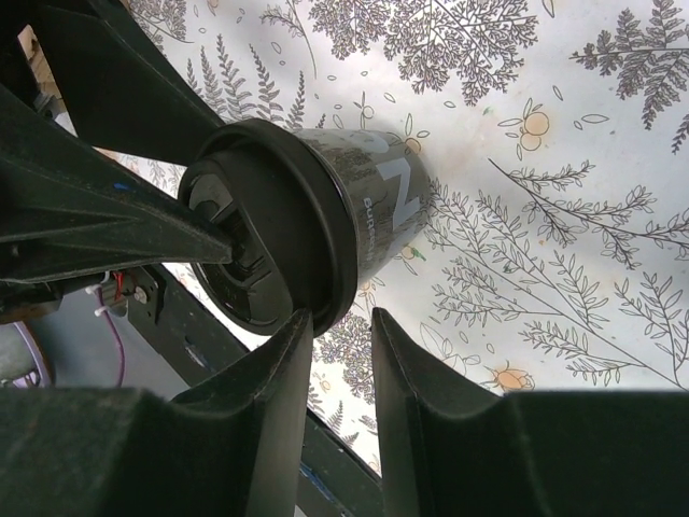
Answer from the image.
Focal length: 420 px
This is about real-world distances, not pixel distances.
Euclidean the spot at pixel (x=10, y=357)–the spot at pixel (x=644, y=312): 0.87 m
the spot at pixel (x=503, y=124) distance from viewpoint: 0.19 m
farther one between the spot at pixel (x=261, y=321) and the spot at pixel (x=10, y=357): The spot at pixel (x=10, y=357)
range to the spot at pixel (x=644, y=312): 0.18 m
